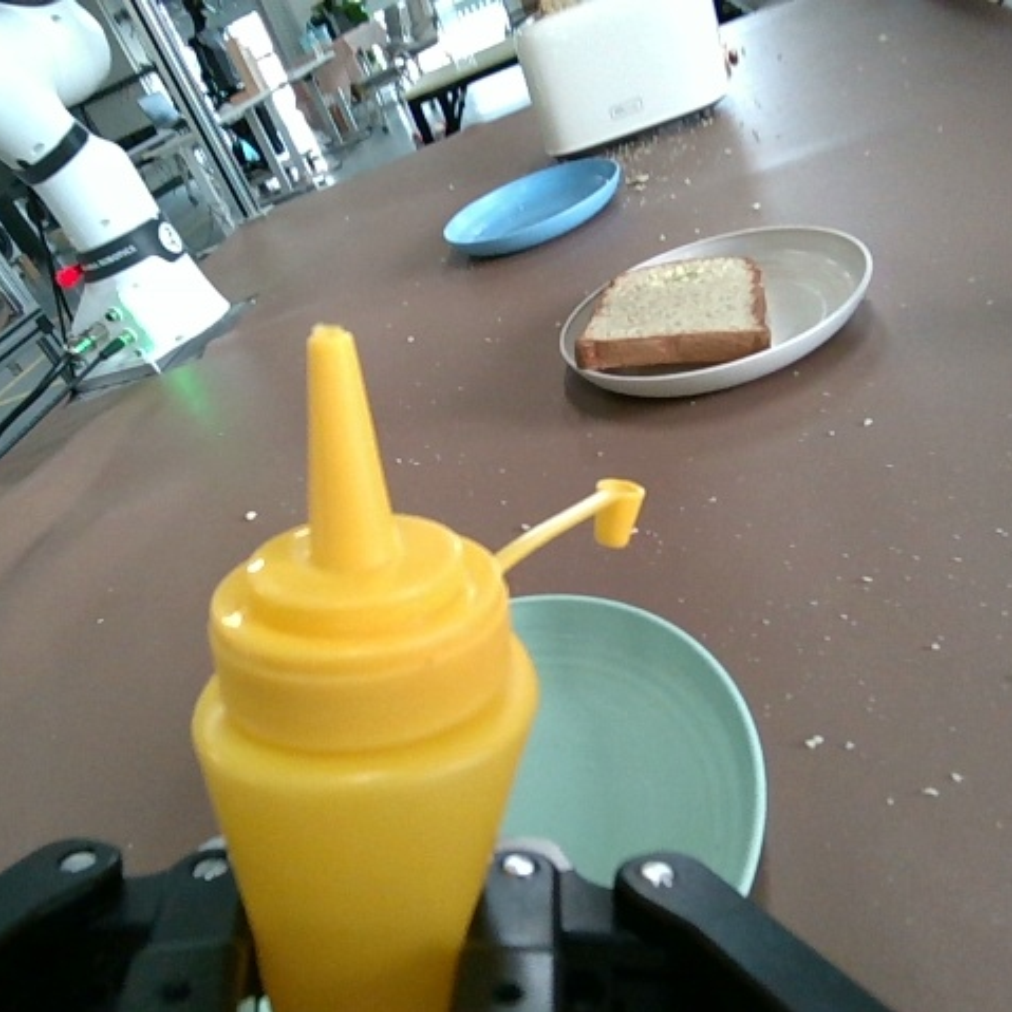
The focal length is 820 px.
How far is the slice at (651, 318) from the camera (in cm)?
50.1
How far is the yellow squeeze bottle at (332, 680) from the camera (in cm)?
9.4
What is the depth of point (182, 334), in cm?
102.5
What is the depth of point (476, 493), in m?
0.503
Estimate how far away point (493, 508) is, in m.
0.484
